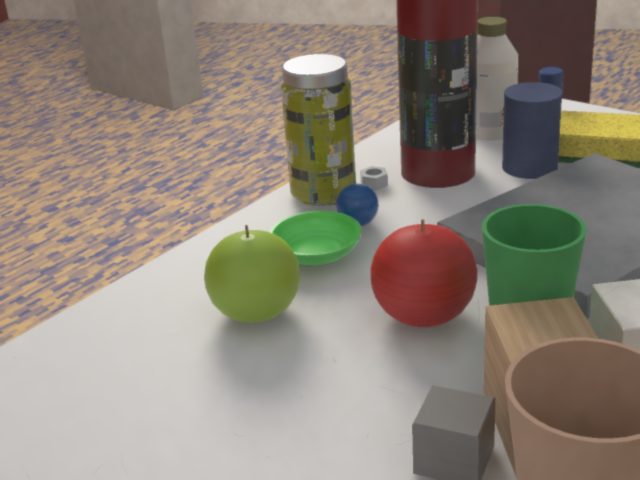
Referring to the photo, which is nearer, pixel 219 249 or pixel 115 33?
pixel 219 249

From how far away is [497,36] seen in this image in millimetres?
998

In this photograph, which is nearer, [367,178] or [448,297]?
[448,297]

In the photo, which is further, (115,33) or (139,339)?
(115,33)

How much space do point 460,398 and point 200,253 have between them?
13.52 inches

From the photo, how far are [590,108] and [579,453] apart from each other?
71.3cm

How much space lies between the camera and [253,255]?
716mm

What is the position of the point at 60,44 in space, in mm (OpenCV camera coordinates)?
(-1211, -912, 4436)

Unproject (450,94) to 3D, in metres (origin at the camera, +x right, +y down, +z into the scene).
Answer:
(0.123, -0.137, 0.898)

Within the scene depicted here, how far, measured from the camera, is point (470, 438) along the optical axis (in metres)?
0.558

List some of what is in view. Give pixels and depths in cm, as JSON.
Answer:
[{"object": "bowl", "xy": [319, 235], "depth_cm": 86.2}, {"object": "cylinder", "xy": [531, 129], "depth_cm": 92.3}]

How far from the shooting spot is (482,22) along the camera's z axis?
100.1 centimetres

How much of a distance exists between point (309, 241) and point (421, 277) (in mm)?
190

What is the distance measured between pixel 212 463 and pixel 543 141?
49.1 cm

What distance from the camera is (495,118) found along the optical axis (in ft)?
3.369

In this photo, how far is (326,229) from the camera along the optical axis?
86.4 centimetres

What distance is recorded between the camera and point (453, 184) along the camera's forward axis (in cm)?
94.4

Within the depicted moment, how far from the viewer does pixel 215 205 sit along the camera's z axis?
111.54 inches
